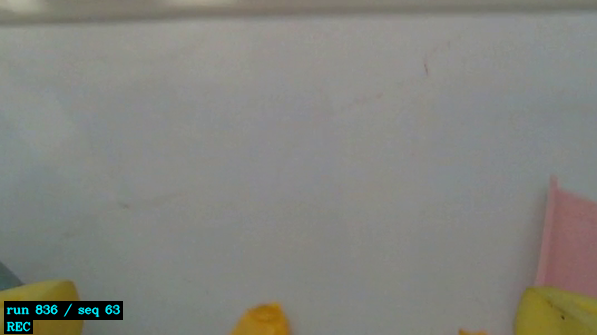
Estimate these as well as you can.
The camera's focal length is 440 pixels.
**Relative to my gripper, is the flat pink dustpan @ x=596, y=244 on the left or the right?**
right

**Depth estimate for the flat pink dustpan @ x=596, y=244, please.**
23.5 cm

